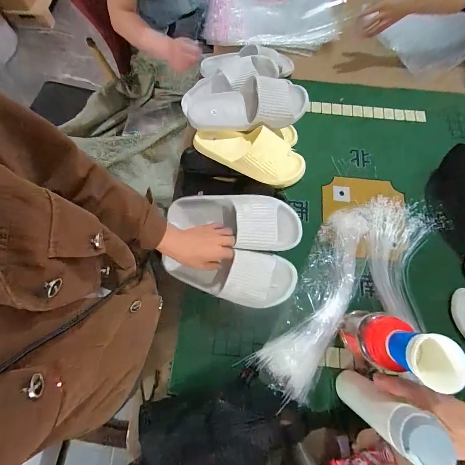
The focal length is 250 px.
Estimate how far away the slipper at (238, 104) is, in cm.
58.7
